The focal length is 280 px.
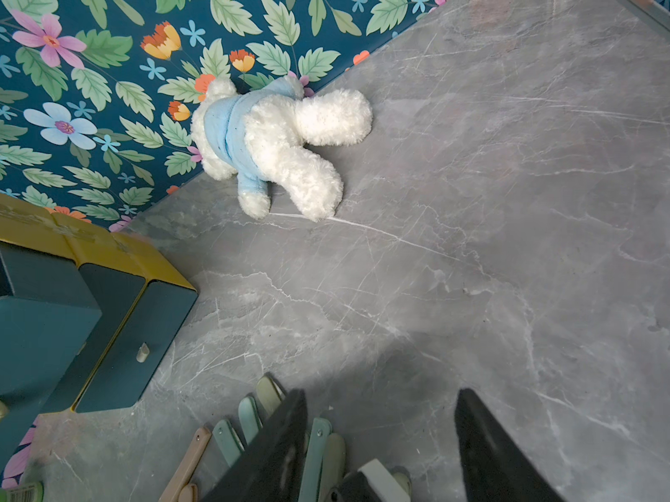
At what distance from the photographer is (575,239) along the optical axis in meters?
0.232

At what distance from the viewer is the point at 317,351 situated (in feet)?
1.125

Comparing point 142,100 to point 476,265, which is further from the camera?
point 142,100

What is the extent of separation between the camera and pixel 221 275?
49.0 centimetres

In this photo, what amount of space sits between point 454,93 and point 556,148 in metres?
0.150

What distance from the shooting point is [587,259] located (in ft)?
0.728

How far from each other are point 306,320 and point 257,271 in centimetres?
12.4

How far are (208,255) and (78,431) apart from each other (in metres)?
0.351

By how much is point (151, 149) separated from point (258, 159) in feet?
1.098

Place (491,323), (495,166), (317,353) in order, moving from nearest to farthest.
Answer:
1. (491,323)
2. (495,166)
3. (317,353)

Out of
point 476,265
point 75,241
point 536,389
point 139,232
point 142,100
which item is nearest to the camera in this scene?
point 536,389

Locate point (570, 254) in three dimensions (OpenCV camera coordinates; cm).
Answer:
(21.5, 0.3, 23.0)

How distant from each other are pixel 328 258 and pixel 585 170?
0.969 feet

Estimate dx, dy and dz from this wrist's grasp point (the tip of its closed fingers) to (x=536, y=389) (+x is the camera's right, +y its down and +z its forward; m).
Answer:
(0.154, 0.059, 0.121)

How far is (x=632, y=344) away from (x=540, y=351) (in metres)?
0.064

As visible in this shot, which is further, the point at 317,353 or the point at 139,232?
the point at 139,232

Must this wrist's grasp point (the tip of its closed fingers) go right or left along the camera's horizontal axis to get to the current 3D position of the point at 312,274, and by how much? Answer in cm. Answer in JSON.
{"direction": "left", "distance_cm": 4.1}

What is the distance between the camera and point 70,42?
1.474 ft

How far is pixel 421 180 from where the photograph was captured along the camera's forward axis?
1.114 feet

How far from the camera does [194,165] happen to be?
64.4 centimetres

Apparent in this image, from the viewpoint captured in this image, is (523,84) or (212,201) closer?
(523,84)

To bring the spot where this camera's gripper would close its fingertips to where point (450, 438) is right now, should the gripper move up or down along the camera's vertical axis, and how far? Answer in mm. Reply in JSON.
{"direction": "down", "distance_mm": 105}

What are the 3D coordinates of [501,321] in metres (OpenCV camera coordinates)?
(0.156, 0.061, 0.245)

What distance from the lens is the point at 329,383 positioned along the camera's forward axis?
0.320 metres

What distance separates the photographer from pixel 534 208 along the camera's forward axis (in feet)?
0.846

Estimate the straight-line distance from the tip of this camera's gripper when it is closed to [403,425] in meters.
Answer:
0.206

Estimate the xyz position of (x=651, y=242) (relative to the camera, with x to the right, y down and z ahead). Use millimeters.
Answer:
(263, -6, 201)
